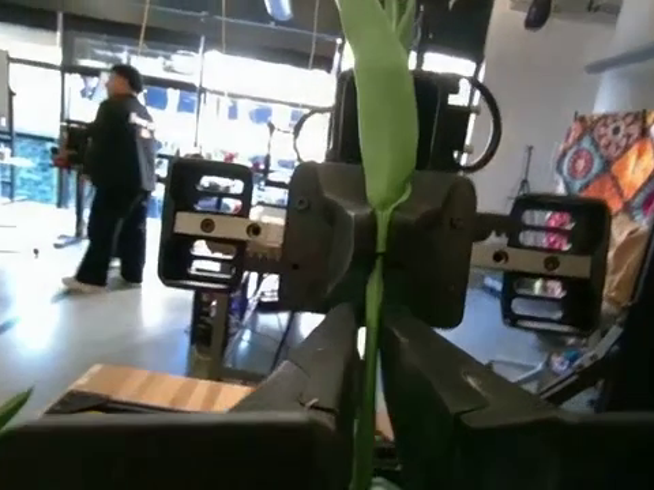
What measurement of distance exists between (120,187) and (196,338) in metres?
1.430

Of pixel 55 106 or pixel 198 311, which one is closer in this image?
pixel 198 311

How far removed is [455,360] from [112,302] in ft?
10.894

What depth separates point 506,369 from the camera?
277.9 cm

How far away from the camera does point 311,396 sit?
0.062 meters

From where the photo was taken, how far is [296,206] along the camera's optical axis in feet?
0.569

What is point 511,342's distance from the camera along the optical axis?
3.291m

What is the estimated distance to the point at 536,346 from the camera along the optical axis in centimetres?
323.9

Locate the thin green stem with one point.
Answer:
[368,357]

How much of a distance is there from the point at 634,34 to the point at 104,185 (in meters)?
4.416

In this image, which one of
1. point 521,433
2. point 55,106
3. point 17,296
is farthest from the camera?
point 55,106

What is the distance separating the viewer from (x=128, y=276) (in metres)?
3.440

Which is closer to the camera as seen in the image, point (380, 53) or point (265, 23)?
point (380, 53)

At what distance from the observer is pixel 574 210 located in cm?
18.7

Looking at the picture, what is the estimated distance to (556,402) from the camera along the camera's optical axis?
1.821ft

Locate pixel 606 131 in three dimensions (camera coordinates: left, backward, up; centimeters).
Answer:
(-190.5, -299.1, 77.5)

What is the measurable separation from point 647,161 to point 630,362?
2.672 m

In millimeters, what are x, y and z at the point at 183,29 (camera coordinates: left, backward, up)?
(1414, -4327, 2122)
